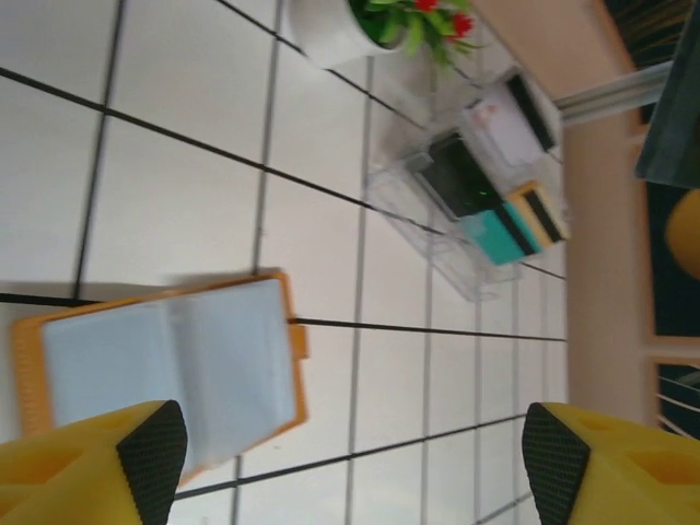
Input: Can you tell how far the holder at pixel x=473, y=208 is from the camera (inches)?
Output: ~15 inches
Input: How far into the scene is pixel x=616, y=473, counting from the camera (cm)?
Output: ~6 centimetres
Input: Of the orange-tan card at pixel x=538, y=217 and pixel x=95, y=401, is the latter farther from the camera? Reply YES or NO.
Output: NO
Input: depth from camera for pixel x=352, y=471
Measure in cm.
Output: ~33 centimetres
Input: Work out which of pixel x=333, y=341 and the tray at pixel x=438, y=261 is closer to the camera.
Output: Pixel x=333, y=341
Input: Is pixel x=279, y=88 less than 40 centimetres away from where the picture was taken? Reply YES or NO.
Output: YES
